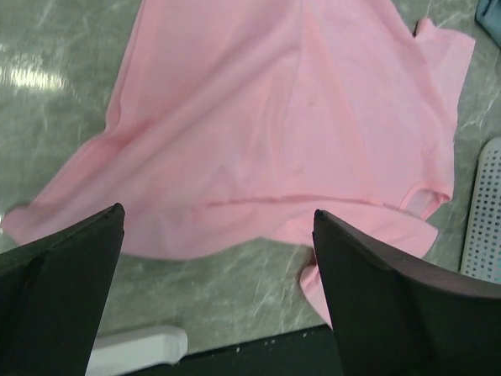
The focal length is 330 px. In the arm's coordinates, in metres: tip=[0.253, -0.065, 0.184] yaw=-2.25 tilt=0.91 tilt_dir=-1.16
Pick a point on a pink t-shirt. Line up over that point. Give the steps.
Pink t-shirt: at (291, 107)
Going straight down, the gripper lands at: (129, 177)
Gap right in the picture ≈ 0.184 m
Gap up in the picture ≈ 0.073 m
Picture right, in the arm's axes = (cos(yaw), sin(yaw)) = (cos(-2.25), sin(-2.25)) = (-0.628, -0.778)
Picture up, in the arm's axes = (-sin(yaw), cos(yaw)) = (0.778, -0.628)
Move = gap right × picture right + gap up × picture up = 0.184 × (-0.628, -0.778) + 0.073 × (0.778, -0.628) = (-0.059, -0.189) m
Goal = tip + move = (0.253, -0.065) + (-0.059, -0.189) = (0.194, -0.254) m
Length of the move = √((-0.059)² + (-0.189)²) = 0.198 m
Lined up to begin with (within 0.02 m)? 0.198 ≥ 0.02, so no
